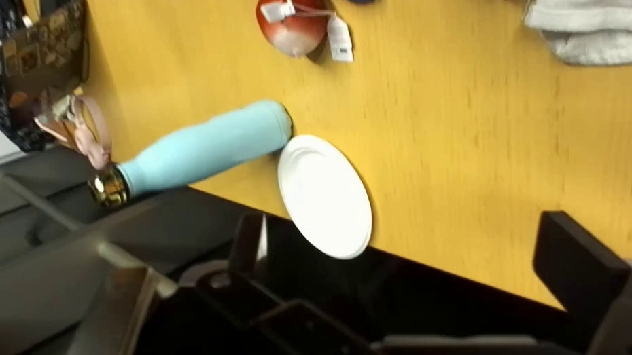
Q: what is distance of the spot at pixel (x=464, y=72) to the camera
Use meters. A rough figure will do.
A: Around 0.46 meters.
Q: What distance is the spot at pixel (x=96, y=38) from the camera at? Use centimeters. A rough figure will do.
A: I'd say 110 centimeters.
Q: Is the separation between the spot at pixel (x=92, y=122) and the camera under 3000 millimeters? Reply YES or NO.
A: YES.
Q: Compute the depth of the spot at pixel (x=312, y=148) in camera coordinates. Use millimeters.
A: Maybe 658 millimeters.
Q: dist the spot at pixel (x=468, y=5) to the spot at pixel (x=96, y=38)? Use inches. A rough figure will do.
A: About 36 inches, straight-line.
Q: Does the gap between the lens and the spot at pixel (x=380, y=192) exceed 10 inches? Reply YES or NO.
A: YES.
